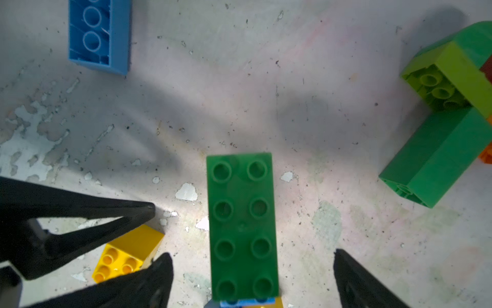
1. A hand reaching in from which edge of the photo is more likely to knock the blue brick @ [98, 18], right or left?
left
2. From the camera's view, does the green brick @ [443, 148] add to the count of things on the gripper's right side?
yes
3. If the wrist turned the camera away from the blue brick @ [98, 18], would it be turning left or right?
right
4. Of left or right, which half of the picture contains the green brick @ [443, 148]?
right
